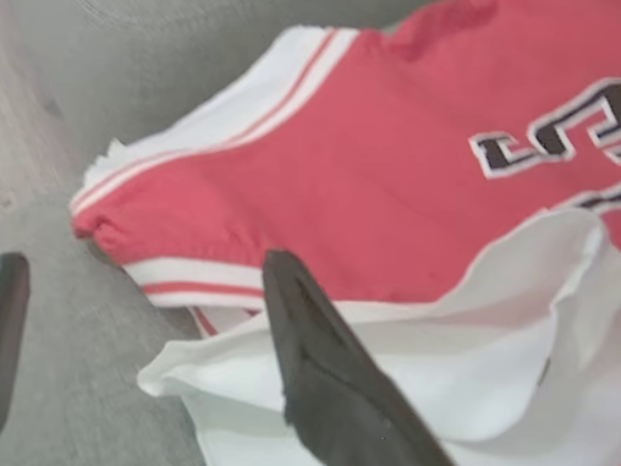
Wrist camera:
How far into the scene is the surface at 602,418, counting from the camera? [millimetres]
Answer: Maybe 162 mm.
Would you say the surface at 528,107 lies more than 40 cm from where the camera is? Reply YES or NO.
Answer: NO
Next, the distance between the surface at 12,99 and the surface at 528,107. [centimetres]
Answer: I get 81.9 cm.
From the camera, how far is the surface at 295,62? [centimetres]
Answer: Roughly 29.0 cm from the viewpoint.
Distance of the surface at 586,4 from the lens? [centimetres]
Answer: The surface at 586,4 sits about 28.3 cm away.
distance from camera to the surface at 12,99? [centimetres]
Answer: About 84.9 cm.
